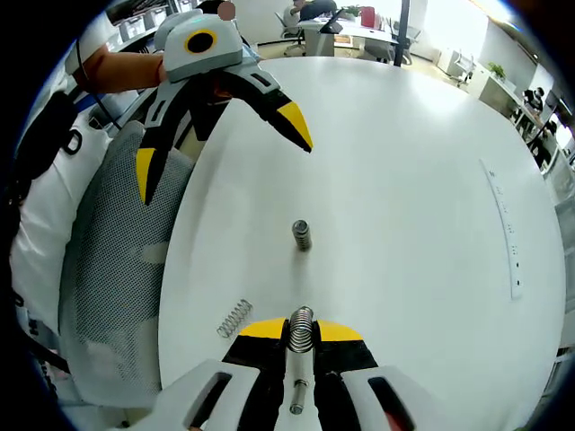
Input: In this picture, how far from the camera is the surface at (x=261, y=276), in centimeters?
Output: It's roughly 20.9 centimeters from the lens.
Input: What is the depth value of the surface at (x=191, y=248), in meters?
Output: Its depth is about 0.230 meters.
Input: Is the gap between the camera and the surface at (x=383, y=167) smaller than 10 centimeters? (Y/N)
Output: N
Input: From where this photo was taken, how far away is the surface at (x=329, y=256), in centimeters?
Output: Depth: 21.0 centimeters.
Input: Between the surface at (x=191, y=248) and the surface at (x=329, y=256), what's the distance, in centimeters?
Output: ~17.9 centimeters
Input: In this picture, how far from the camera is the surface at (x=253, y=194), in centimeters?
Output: Looks like 24.9 centimeters.
